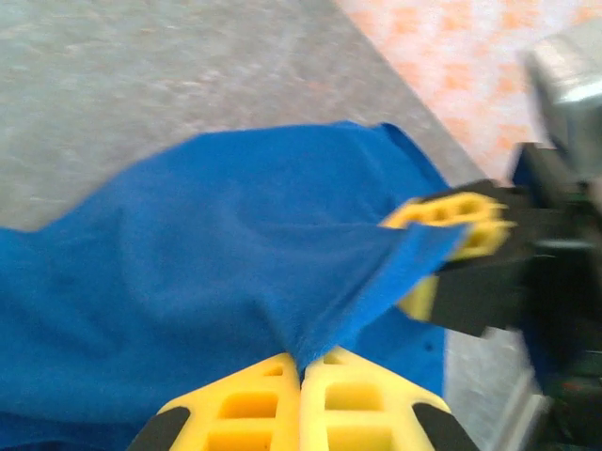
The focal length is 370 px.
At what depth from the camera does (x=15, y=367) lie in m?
0.211

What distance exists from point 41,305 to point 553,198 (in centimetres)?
28.8

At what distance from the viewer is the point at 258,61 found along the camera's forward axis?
0.480m

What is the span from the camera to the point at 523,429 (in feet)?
1.230

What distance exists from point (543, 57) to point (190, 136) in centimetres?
31.4

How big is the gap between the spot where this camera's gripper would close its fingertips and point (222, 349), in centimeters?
15.6

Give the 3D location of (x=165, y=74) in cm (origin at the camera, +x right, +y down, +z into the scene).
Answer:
(-14.3, -16.5, 39.9)

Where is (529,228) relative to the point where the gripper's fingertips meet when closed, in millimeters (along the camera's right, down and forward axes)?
(92, -34, 53)

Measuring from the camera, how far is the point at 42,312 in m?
0.230

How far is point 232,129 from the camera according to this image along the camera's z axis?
0.404 m

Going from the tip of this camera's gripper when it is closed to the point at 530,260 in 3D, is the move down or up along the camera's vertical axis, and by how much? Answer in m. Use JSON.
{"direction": "up", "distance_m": 0.021}

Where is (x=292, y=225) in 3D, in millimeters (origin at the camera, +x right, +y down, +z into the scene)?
(-4, 0, 328)

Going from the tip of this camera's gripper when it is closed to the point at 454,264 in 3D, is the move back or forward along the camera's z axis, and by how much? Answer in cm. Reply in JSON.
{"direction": "forward", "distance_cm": 5.7}

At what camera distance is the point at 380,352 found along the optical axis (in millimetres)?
323

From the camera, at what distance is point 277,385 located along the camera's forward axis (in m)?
0.072

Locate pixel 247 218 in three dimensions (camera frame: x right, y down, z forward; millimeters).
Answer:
(-43, -7, 331)

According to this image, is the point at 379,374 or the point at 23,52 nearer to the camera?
the point at 379,374

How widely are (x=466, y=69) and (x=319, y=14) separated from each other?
0.267 meters

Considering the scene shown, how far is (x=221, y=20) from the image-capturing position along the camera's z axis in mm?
489

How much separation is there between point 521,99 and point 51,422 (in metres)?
0.704

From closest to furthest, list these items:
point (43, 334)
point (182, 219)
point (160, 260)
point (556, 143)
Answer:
point (556, 143), point (43, 334), point (160, 260), point (182, 219)

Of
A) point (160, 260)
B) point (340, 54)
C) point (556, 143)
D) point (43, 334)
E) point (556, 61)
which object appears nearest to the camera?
point (556, 61)

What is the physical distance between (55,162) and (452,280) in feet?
1.023

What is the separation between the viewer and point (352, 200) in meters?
0.412

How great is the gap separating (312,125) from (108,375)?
13.16 inches

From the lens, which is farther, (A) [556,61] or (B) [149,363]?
(B) [149,363]
